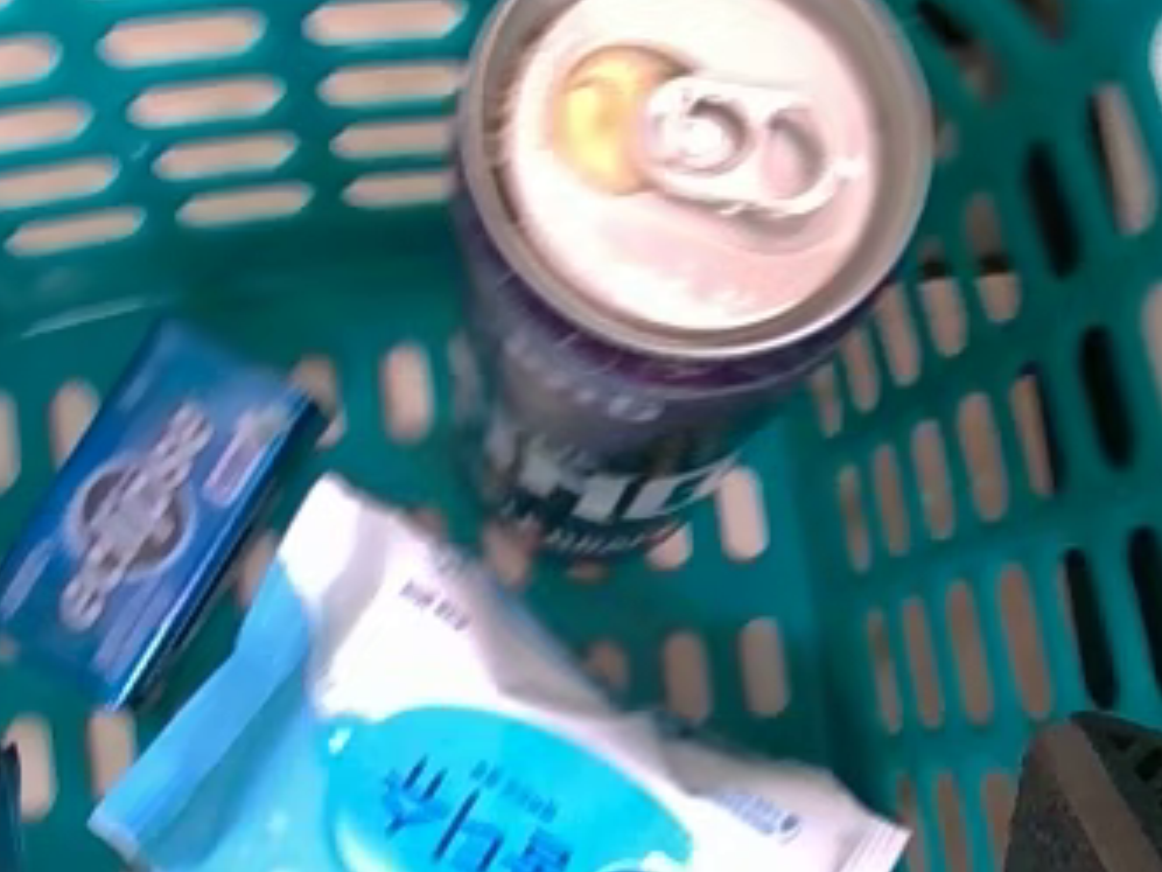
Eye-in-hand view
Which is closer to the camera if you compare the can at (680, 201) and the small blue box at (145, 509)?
the can
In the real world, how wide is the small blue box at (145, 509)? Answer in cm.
3.9 cm
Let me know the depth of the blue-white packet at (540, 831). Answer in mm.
244 mm
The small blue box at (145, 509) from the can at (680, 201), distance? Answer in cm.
15.6 cm
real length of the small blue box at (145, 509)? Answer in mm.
76 mm
